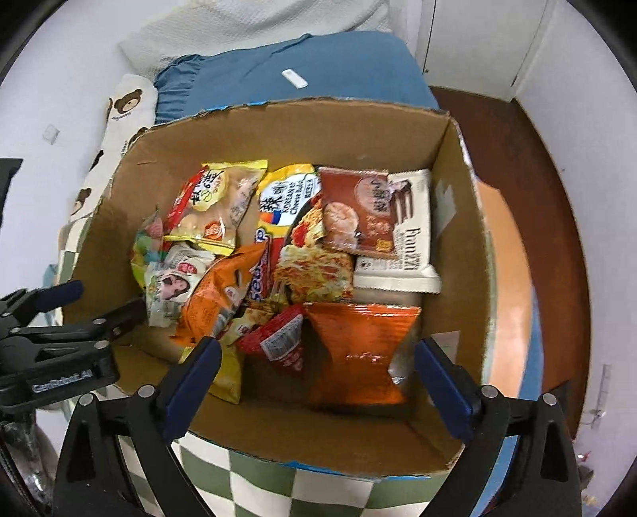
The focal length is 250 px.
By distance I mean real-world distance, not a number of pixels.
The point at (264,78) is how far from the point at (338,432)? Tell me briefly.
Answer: ~116.8 centimeters
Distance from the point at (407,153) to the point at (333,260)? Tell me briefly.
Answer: Estimated: 12.9 centimeters.
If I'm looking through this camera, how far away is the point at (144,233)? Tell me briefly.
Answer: Roughly 21.0 centimeters.
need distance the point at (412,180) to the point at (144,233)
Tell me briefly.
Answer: 27.6 centimeters
